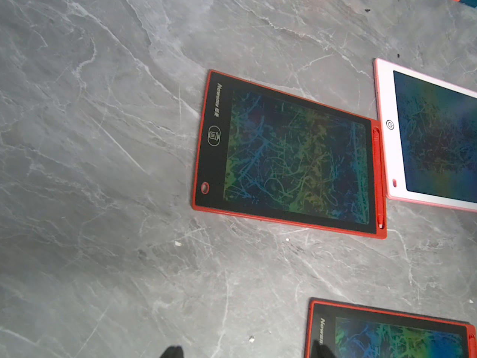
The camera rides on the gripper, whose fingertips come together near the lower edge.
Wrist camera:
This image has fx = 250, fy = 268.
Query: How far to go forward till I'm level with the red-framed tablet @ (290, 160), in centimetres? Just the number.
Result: 20.8
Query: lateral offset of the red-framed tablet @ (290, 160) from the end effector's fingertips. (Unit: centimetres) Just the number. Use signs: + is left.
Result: -3.9
